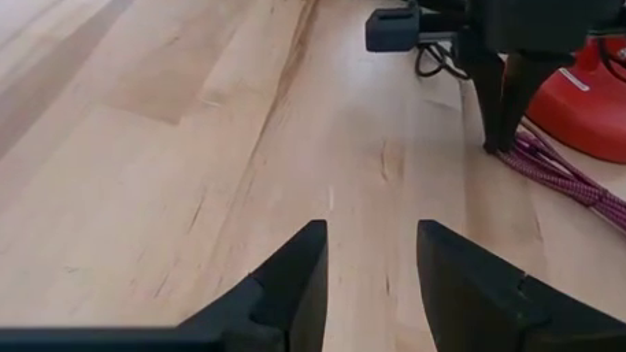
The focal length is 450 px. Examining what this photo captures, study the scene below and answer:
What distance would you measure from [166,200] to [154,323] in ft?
0.209

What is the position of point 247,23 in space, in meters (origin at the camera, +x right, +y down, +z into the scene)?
(-0.052, -0.121, 0.353)

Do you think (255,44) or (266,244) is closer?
(266,244)

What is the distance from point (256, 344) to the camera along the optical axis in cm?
4.8

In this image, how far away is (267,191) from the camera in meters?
0.243

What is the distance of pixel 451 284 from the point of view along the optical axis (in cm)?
8.1

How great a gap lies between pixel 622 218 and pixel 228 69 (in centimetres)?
28.7

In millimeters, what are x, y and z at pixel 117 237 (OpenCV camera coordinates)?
(-89, 28, 206)

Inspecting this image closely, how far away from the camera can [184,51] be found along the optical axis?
31.1 cm

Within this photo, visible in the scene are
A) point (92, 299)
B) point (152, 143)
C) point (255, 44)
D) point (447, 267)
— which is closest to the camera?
point (447, 267)

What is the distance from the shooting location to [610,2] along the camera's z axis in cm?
19.3

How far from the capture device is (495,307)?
64 mm

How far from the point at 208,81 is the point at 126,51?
0.058 metres

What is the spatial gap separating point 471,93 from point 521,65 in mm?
100

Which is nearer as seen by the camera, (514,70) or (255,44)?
(514,70)

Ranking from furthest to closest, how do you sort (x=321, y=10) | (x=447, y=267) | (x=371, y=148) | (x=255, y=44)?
(x=321, y=10) > (x=255, y=44) > (x=371, y=148) > (x=447, y=267)

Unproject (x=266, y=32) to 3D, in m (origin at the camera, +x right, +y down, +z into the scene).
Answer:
(-0.037, -0.114, 0.352)

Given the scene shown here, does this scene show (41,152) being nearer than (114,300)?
No

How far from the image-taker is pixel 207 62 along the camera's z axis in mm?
308

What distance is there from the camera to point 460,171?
290 mm

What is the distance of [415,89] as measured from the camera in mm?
344

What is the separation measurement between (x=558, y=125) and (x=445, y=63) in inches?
4.06

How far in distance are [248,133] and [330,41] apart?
137 mm
